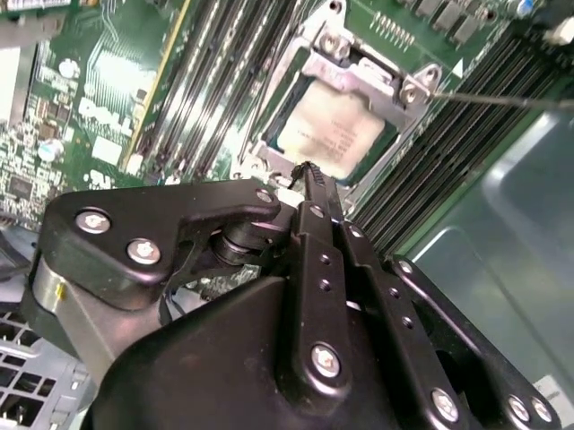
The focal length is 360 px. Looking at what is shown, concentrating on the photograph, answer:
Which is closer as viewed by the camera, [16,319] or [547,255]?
[547,255]

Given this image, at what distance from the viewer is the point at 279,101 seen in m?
0.17

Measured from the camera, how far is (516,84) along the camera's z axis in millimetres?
171

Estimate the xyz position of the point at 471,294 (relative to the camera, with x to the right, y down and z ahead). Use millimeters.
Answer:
(93, 41, 178)

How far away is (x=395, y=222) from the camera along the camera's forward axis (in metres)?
0.21

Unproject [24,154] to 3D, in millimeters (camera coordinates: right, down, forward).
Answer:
(-140, -31, 188)

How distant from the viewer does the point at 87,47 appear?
0.527ft

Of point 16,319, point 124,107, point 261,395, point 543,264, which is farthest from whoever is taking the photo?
point 16,319

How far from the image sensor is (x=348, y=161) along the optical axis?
18.6 centimetres

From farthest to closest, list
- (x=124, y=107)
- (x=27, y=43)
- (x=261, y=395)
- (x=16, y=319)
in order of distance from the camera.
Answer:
(x=16, y=319) → (x=124, y=107) → (x=27, y=43) → (x=261, y=395)

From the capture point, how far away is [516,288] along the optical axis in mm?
158

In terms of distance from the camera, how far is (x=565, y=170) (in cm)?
16.3

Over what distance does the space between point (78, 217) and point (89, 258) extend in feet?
0.03

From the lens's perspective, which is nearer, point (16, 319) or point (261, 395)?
point (261, 395)

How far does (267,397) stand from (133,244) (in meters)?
0.04

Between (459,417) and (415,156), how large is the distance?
0.15 metres

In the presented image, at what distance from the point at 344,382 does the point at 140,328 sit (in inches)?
1.60

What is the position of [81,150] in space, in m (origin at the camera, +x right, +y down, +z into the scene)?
(-0.109, -0.033, 0.188)

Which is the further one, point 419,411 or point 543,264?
point 543,264

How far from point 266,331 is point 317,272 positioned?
0.069 ft

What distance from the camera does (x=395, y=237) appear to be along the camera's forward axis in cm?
22.1

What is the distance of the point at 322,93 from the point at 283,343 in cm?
12.8

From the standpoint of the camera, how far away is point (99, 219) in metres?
0.07
